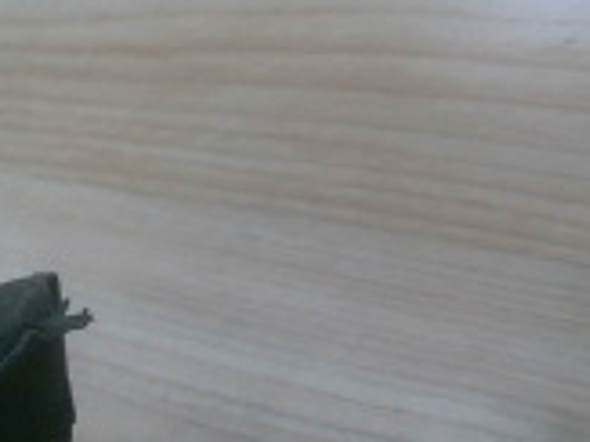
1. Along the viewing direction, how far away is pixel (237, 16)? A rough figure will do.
6 in.
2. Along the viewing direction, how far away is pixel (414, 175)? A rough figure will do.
5 in.
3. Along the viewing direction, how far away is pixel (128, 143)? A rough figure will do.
6 in.
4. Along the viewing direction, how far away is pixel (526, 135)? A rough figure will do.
6 in.
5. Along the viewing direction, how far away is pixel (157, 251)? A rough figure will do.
5 in.
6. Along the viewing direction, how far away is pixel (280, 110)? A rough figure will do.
6 in.
